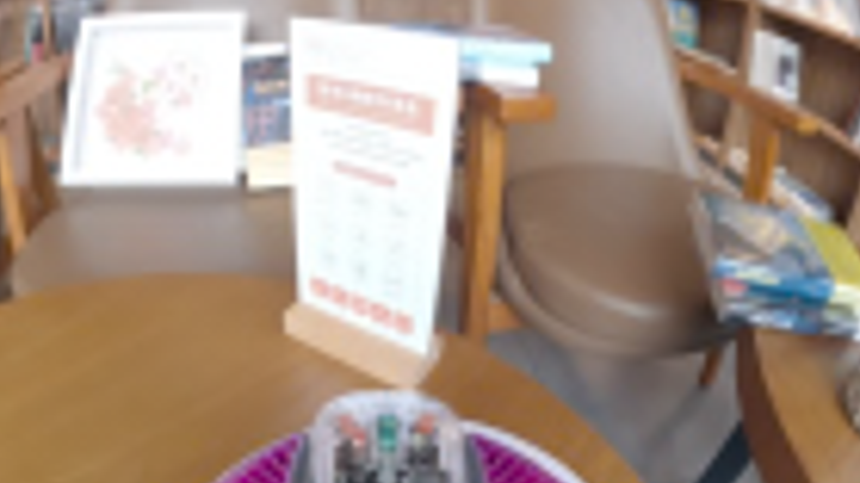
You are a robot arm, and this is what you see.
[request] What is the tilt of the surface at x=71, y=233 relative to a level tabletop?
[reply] 1°
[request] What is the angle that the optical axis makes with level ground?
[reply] 31°
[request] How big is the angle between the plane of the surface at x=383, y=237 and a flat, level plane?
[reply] 90°
